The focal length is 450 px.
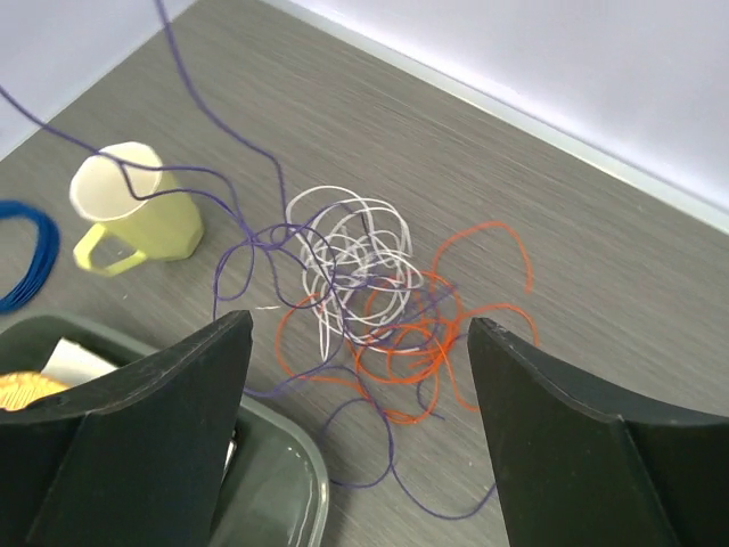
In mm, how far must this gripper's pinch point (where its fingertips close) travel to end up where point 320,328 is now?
288

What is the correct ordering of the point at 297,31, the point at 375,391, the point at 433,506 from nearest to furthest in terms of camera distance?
the point at 433,506 → the point at 375,391 → the point at 297,31

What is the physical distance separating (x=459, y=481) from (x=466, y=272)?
18.8 centimetres

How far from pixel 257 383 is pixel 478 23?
0.43 m

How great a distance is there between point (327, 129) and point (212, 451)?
0.47 metres

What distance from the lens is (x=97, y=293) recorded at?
47.5 centimetres

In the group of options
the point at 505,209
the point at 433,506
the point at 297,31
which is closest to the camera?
the point at 433,506

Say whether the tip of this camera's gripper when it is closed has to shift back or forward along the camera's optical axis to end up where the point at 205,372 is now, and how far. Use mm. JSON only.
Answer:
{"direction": "back", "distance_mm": 40}

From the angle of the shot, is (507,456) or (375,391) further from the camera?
(375,391)

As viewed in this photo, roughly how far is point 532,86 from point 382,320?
31.0 cm

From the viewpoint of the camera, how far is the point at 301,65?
575 millimetres

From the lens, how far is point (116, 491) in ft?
0.23

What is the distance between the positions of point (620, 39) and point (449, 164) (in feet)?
0.62

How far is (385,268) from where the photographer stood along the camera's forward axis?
0.45 meters

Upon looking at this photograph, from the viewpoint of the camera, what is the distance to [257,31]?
611mm

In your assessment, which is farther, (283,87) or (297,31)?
(297,31)

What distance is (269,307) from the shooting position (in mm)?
448

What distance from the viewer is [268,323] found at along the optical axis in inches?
17.39

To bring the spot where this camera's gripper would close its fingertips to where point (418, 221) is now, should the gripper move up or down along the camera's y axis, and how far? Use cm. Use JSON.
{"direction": "up", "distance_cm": 7.1}

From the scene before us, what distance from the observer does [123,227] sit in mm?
385

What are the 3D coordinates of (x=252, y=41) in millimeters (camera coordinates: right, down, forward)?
(-155, -315, 604)

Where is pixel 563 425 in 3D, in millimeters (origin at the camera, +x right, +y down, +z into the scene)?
(36, 28, 80)

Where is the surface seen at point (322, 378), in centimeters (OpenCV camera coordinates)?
(-4.0, 9.8, 41.3)

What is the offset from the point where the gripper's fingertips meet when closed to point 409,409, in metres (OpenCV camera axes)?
(0.041, 0.103, 0.245)

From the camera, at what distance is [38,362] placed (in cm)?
41.8

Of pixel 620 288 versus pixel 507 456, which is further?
pixel 620 288

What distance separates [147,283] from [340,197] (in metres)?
0.23
